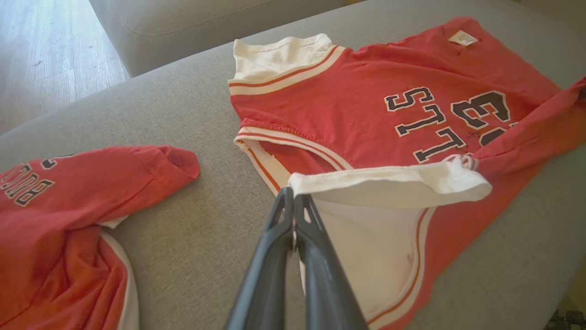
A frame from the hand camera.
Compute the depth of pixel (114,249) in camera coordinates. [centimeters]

Around 15.9 centimeters.

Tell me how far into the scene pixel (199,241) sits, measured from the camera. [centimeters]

The depth is 17.4 centimeters.

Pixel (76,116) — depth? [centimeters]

26.4 centimeters or so.

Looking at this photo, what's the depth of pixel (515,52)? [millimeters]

330 millimeters from the camera.

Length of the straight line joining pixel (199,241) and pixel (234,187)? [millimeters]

Approximately 51 millimeters.

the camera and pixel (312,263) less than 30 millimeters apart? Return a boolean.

False

